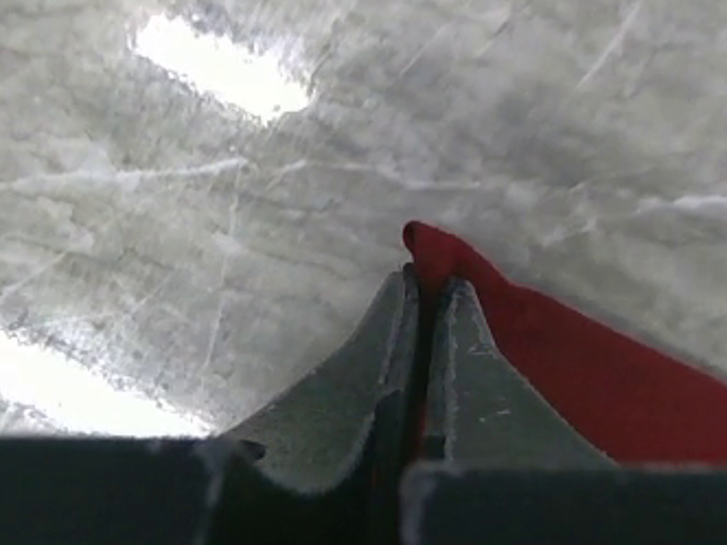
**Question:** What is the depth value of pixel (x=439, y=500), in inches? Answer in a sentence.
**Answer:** The depth of pixel (x=439, y=500) is 1.3 inches.

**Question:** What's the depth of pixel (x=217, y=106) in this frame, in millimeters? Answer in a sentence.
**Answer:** The z-distance from the camera to pixel (x=217, y=106) is 218 millimeters.

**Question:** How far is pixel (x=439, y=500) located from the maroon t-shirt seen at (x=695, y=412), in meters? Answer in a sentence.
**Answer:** In the real scene, pixel (x=439, y=500) and the maroon t-shirt seen at (x=695, y=412) are separated by 0.223 meters, point to point.

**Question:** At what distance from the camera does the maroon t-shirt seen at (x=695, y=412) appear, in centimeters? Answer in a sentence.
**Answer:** In this image, the depth of the maroon t-shirt seen at (x=695, y=412) is roughly 23.5 centimeters.

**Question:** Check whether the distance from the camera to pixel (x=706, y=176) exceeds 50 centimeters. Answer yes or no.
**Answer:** No.

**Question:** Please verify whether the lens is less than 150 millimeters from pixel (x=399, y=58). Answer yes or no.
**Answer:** No.

